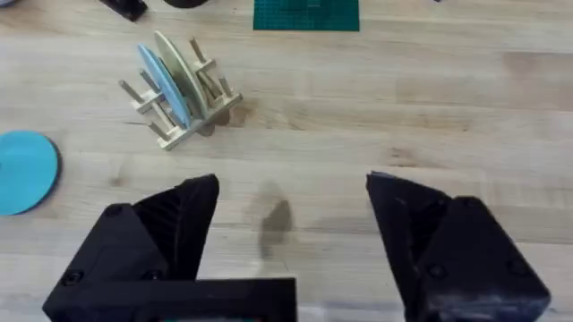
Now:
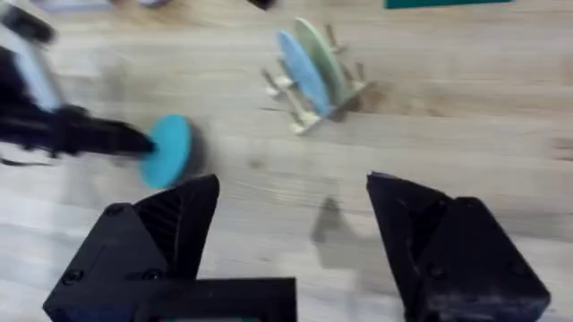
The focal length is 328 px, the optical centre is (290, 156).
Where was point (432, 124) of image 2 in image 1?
[294, 137]
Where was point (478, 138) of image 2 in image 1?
[332, 149]
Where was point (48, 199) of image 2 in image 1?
out of view
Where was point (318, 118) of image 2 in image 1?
[185, 132]
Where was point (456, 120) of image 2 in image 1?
[314, 133]
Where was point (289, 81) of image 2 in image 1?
[154, 95]
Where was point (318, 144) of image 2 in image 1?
[186, 158]
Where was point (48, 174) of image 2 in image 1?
out of view
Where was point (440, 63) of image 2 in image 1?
[300, 82]
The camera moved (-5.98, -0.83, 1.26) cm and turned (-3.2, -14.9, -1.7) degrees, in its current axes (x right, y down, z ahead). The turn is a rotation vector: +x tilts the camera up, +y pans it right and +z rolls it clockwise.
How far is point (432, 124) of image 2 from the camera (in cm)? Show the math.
Same point in image 1: (294, 137)
Lens distortion: small
Without the rotation = (294, 137) rotated by (3.2, 14.9, 1.7) degrees = (383, 119)
Parallax in x = 383 - 432 = -49 px
Pixels from centre = 383 - 290 = 93 px
Depth = (focal length · move right - pixels from centre · move ahead) / parallax = (328 · (-5.98) - 93 · 1.26) / (-49) = (-1961.44 - 117.18) / (-49) = -2078.62 / (-49) = 42.4 cm
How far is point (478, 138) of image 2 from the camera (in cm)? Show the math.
Same point in image 1: (332, 149)
Lens distortion: small
Without the rotation = (332, 149) rotated by (3.2, 14.9, 1.7) degrees = (425, 132)
Parallax in x = 425 - 478 = -53 px
Pixels from centre = 425 - 290 = 135 px
Depth = (focal length · move right - pixels from centre · move ahead) / parallax = (328 · (-5.98) - 135 · 1.26) / (-53) = (-1961.44 - 170.1) / (-53) = -2131.54 / (-53) = 40.2 cm
